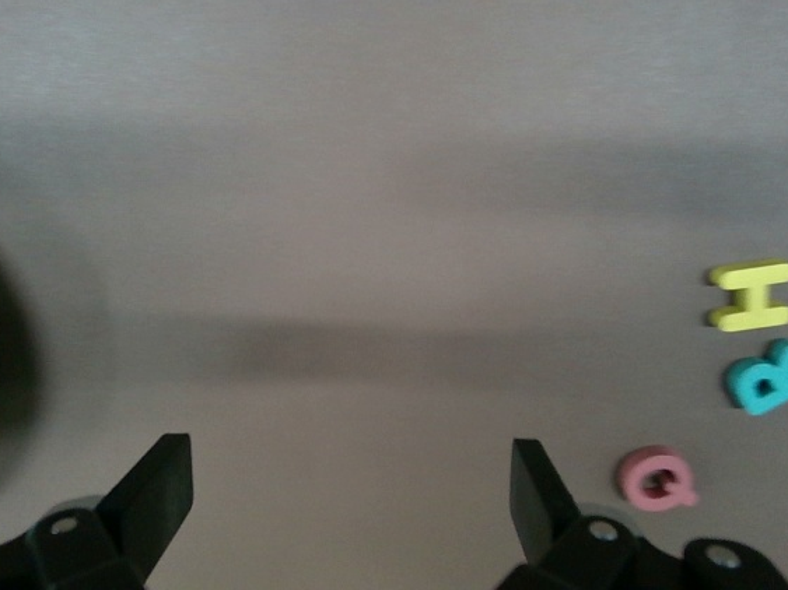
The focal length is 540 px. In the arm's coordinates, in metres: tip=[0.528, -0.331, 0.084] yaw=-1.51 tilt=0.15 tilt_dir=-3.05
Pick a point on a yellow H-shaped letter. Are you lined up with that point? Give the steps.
Yellow H-shaped letter: pixel (753, 311)
Where the gripper would land: (363, 347)
Offset right in the image: about 0.176 m
Offset up in the image: about 0.016 m
Image right, in the arm's axes = (cos(yaw), sin(yaw)) = (cos(-1.51), sin(-1.51)) = (0.061, -0.998)
Image up, in the arm's axes = (-sin(yaw), cos(yaw)) = (0.998, 0.061)
Move = offset right * image right + offset up * image up = 0.176 * (0.061, -0.998) + 0.016 * (0.998, 0.061) = (0.027, -0.175) m
Goal = tip + move = (0.528, -0.331) + (0.027, -0.175) = (0.555, -0.506) m
Length of the move = sqrt(0.027^2 + (-0.175)^2) = 0.177 m
Lined up (within 0.02 m)? 0.177 >= 0.02, so no
